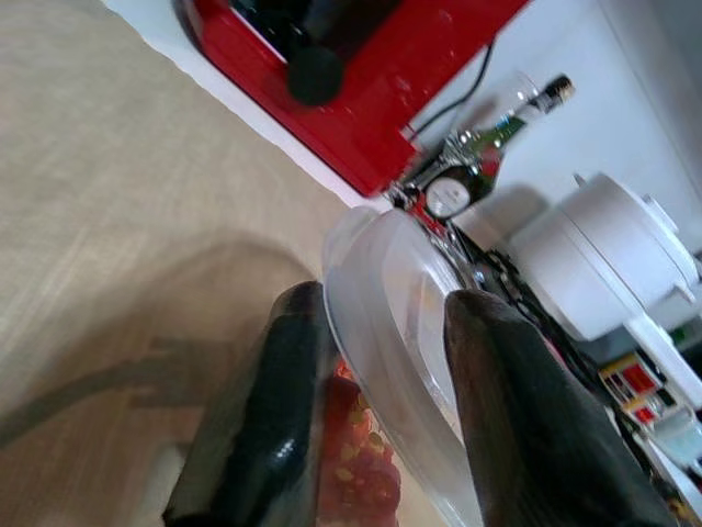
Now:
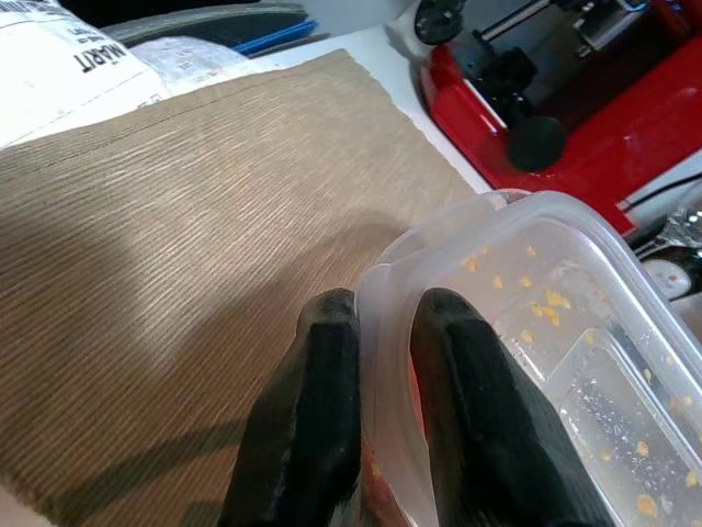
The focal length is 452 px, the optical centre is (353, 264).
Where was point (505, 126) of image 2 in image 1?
[283, 60]
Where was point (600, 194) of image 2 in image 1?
[383, 123]
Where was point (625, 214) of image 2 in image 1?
[409, 141]
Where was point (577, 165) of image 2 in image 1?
[359, 96]
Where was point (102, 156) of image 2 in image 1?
out of view
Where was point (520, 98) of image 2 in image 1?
[297, 30]
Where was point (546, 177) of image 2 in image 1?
[332, 111]
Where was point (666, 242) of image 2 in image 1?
[446, 161]
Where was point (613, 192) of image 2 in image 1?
[394, 121]
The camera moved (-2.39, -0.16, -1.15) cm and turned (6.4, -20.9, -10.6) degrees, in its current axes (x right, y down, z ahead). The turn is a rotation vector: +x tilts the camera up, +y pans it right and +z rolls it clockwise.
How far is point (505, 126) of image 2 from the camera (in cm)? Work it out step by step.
Same point in image 1: (283, 60)
Lens distortion: small
With the camera's turn undone = (283, 60) rotated by (-6.4, 20.9, 10.6) degrees = (482, 120)
Parallax in x = 482 - 505 = -23 px
Pixels from centre = 482 - 353 = 129 px
Depth = (focal length * move right - pixels from centre * move ahead) / parallax = (452 * (-2.39) - 129 * (-1.15)) / (-23) = (-1080.28 - (-148.35)) / (-23) = -931.93 / (-23) = 40.5 cm
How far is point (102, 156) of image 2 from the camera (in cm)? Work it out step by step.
Same point in image 1: out of view, so can't triangulate
Depth by eye: about 14.2 cm
